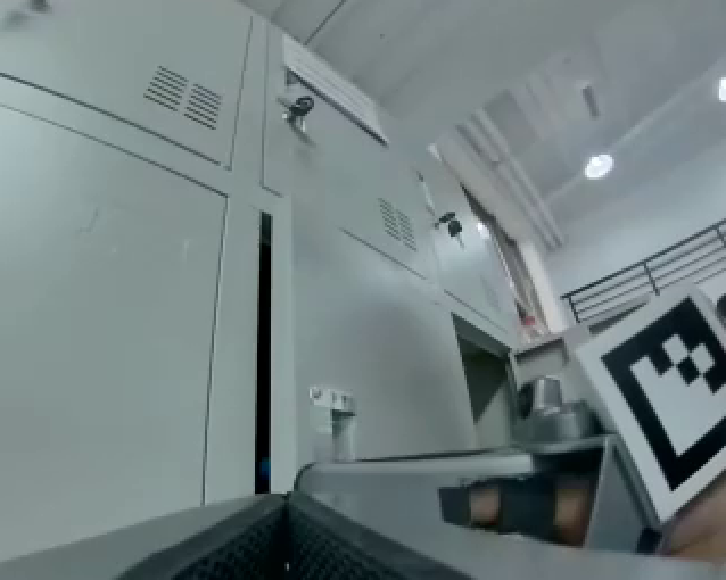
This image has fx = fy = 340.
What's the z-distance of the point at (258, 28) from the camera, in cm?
The depth is 46.0 cm.
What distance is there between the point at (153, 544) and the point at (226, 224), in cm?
~20.9 cm
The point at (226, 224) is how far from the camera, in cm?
Its depth is about 23.0 cm.
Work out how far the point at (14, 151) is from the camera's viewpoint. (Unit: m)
Its depth is about 0.130 m.
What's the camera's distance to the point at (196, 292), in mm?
Roughly 187 mm.
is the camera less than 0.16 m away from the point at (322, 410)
no
